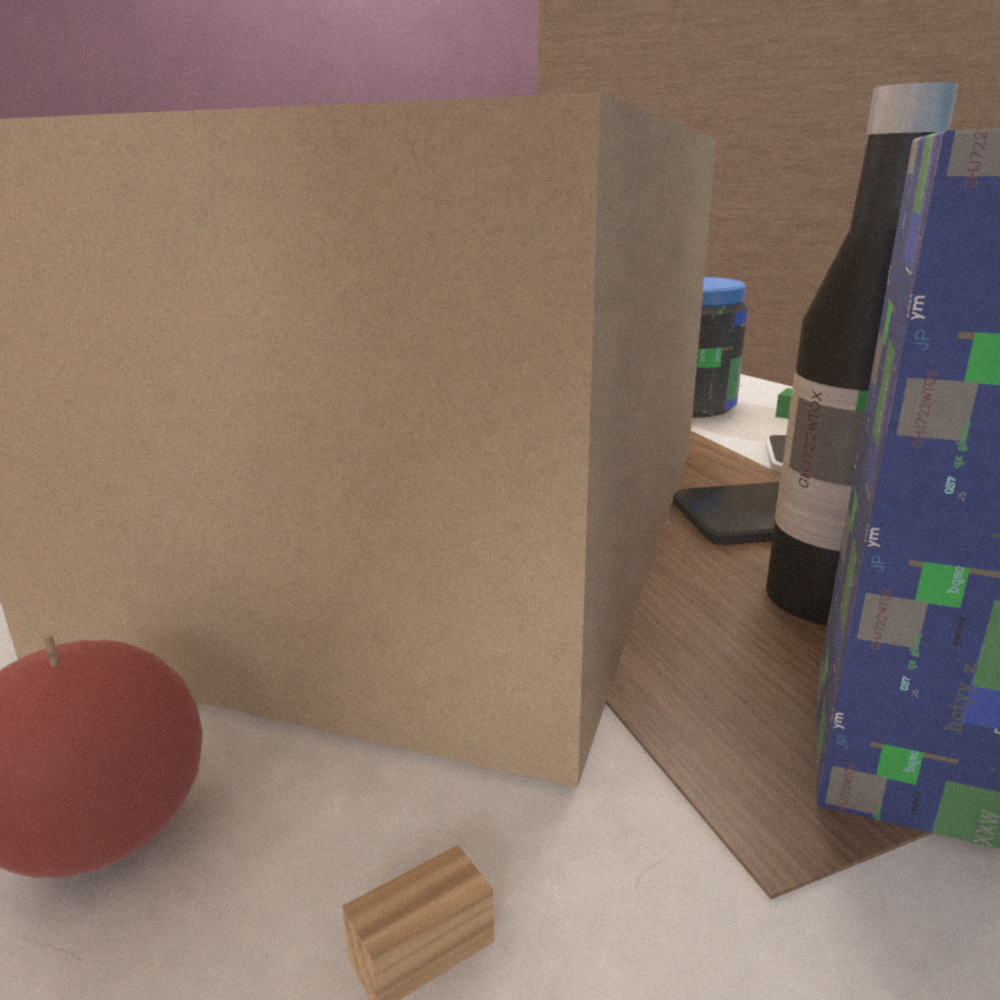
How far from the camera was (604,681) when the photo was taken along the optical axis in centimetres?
31.1

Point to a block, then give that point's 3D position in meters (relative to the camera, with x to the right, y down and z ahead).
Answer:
(419, 925), at (-0.021, 0.113, 0.206)

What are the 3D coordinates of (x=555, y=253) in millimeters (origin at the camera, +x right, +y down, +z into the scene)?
(15, -66, 210)

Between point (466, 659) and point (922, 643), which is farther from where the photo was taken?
point (466, 659)

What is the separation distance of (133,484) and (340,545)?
0.284ft

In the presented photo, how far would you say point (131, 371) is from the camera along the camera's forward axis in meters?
0.271

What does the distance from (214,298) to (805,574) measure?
0.284 metres

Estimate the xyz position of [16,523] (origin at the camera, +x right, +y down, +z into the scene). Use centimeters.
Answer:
(-19.8, 1.0, 32.0)

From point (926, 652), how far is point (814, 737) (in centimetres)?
8.1

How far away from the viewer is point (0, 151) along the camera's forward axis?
254mm

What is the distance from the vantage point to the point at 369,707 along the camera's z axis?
0.295m

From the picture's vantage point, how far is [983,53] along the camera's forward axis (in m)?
3.106

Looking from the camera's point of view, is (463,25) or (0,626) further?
(463,25)

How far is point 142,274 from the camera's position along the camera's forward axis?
254 mm

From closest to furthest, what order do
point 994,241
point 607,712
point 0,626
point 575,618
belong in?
point 994,241
point 575,618
point 607,712
point 0,626

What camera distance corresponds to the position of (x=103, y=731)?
0.225m

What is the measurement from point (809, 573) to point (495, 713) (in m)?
0.179

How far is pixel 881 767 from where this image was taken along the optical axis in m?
0.253
